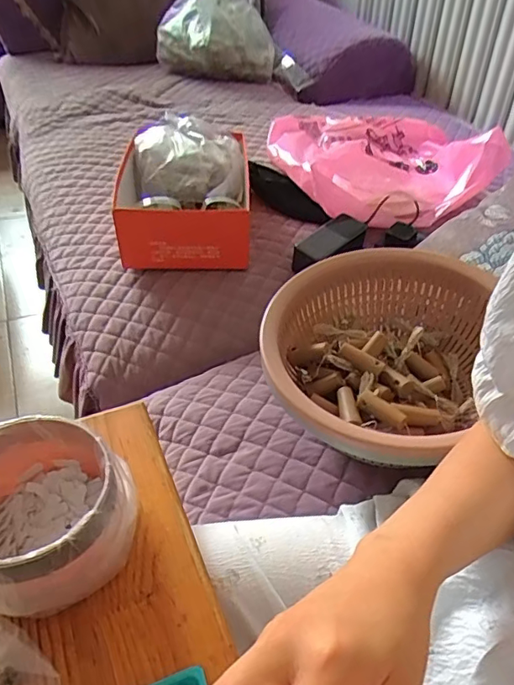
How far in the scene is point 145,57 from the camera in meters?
1.484

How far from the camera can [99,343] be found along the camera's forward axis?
2.467 ft

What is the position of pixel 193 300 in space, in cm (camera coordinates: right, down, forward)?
(-9.2, -5.9, 78.3)

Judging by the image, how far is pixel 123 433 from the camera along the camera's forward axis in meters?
0.487

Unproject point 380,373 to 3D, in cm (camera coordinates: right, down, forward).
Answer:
(13.2, 3.4, 55.3)

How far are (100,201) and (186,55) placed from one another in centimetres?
64.2

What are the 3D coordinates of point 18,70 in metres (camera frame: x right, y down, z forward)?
(-0.685, -0.780, 1.622)

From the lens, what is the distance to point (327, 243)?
80.8 cm

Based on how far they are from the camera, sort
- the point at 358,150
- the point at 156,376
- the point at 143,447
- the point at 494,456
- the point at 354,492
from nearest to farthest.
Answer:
1. the point at 494,456
2. the point at 143,447
3. the point at 354,492
4. the point at 156,376
5. the point at 358,150

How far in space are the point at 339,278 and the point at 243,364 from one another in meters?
0.177

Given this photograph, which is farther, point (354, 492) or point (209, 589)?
point (354, 492)

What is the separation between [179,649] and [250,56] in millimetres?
1358

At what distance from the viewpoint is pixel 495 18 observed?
1176mm

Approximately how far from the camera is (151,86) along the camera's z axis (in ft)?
4.491

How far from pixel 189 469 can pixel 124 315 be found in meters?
0.280

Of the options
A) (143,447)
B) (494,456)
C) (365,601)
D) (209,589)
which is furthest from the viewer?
(143,447)

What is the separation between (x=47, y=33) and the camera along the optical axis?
5.066 ft

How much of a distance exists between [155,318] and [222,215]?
0.566 feet

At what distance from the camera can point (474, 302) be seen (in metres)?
0.602

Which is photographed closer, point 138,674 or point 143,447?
point 138,674

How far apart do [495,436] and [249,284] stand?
0.515 meters

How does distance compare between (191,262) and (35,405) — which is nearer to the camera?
(191,262)

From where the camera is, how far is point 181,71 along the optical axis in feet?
4.748
